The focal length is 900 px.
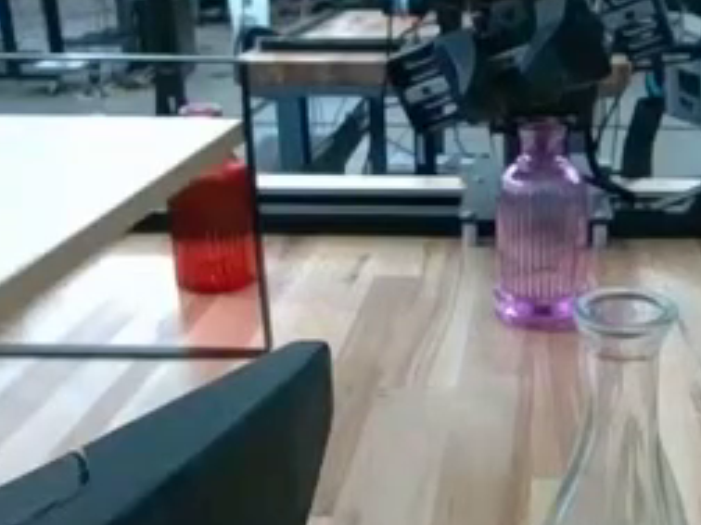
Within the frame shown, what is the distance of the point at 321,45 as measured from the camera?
1953mm

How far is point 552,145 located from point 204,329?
10.05 inches

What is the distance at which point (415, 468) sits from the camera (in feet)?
1.468

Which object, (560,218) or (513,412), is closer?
(513,412)

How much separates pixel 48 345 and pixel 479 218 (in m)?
0.322

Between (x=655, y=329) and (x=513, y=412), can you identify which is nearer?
(x=655, y=329)

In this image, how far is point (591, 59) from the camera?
0.515 meters

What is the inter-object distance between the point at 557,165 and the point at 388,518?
0.264 metres

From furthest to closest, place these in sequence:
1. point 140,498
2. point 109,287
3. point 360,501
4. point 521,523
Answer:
point 109,287 → point 360,501 → point 521,523 → point 140,498

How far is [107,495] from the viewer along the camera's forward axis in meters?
0.074

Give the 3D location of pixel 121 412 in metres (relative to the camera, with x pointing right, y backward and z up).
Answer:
(-0.119, -0.529, -0.080)

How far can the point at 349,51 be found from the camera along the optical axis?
6.130ft

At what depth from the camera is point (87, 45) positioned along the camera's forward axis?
4.609 m

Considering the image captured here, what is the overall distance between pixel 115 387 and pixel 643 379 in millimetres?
349

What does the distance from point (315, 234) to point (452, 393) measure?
0.303 meters

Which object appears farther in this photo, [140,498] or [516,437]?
[516,437]

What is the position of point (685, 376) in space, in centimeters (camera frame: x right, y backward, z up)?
(19.4, -50.1, -6.7)

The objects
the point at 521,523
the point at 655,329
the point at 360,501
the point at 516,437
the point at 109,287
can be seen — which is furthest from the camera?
the point at 109,287

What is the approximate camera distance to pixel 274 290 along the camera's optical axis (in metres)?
0.678

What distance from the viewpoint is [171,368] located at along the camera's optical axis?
0.575 metres

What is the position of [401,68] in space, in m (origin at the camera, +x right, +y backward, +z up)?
(0.035, -0.590, 0.127)

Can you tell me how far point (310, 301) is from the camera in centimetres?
65.1

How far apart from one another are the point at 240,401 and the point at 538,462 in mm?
374
